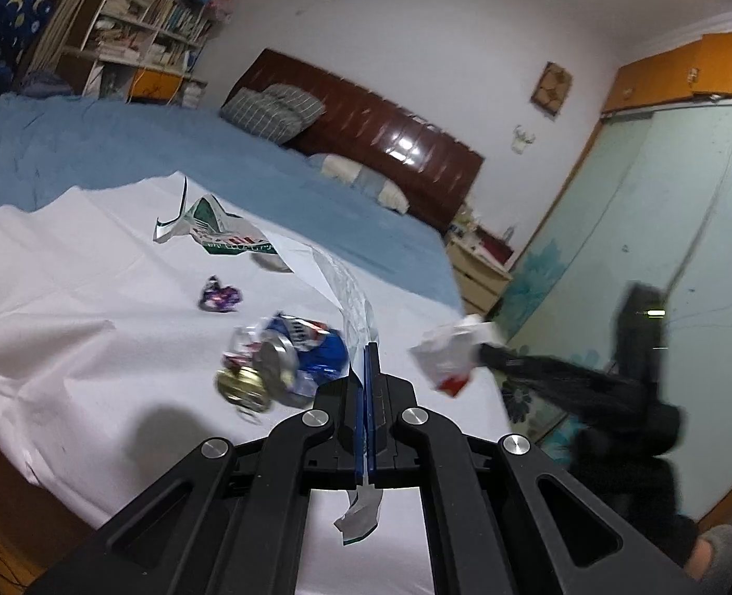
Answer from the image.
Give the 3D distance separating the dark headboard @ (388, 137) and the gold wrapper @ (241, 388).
2185 mm
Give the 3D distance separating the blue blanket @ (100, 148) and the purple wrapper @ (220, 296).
671 mm
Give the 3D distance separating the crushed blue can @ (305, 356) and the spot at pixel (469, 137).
2335 mm
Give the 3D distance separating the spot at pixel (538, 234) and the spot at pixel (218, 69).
3049 mm
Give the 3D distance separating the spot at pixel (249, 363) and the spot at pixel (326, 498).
149 mm
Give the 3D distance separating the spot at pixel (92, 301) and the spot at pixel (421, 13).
2805 mm
